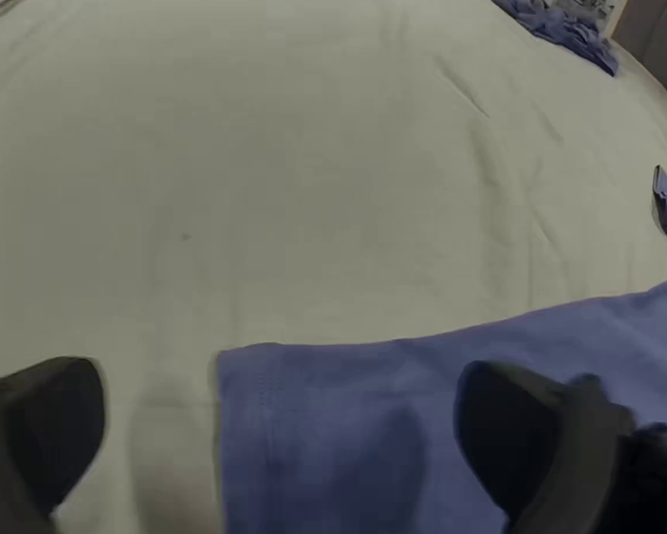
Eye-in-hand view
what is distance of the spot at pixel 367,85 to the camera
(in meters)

0.226 metres

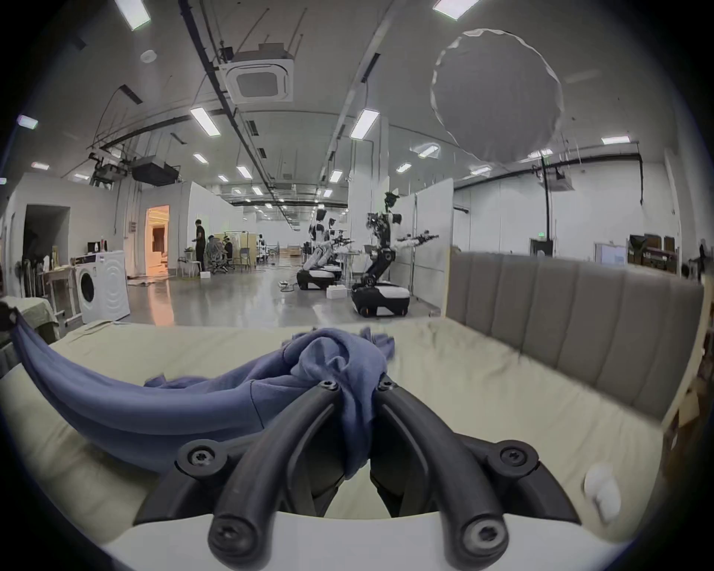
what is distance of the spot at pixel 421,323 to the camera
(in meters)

0.941 metres

